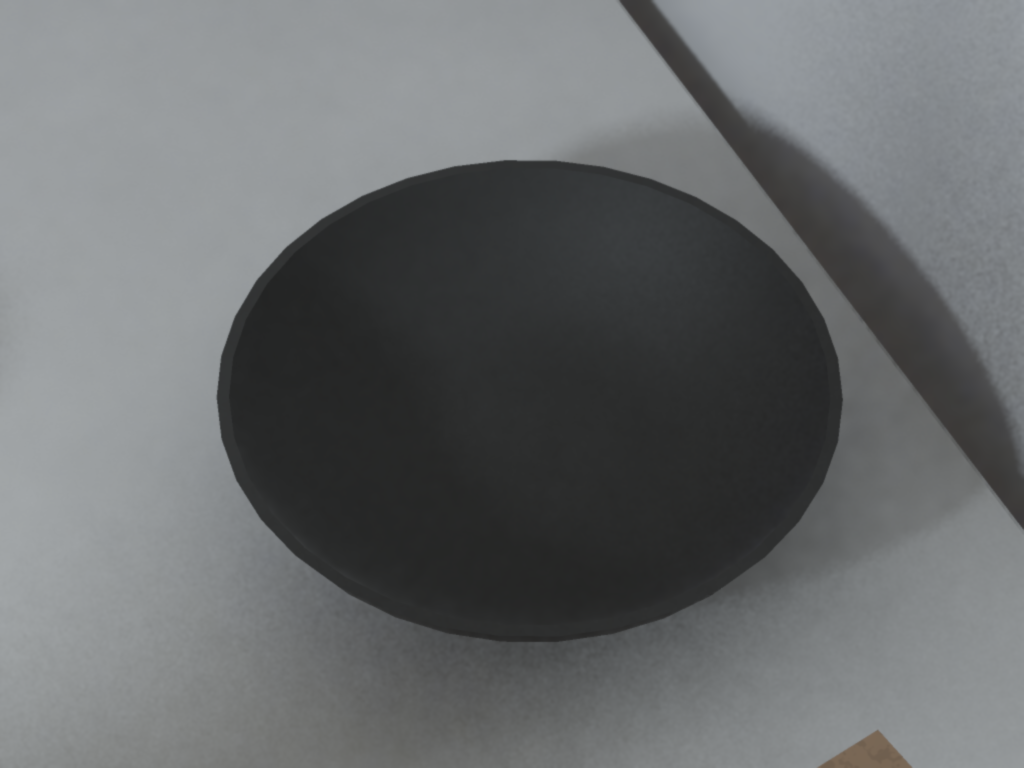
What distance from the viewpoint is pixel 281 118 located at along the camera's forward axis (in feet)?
2.217

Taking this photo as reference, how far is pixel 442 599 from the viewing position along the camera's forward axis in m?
0.553

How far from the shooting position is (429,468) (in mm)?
587

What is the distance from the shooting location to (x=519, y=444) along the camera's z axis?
1.943ft

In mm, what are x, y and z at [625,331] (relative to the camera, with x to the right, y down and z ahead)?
(30, -14, 612)

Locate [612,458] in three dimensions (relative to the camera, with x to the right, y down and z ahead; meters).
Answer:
(0.025, 0.019, 0.589)

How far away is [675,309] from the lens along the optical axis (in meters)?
0.608

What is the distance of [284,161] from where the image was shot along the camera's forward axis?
664 mm

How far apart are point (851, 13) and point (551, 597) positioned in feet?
0.565

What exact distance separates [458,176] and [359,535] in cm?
10.3

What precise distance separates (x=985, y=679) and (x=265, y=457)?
0.180 metres

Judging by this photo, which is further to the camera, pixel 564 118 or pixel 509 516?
pixel 564 118

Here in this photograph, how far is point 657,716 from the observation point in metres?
0.544

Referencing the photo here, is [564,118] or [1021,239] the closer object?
[1021,239]

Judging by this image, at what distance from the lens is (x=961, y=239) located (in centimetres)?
58.8

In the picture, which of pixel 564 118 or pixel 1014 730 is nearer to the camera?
pixel 1014 730

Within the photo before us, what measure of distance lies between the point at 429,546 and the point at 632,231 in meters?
0.103
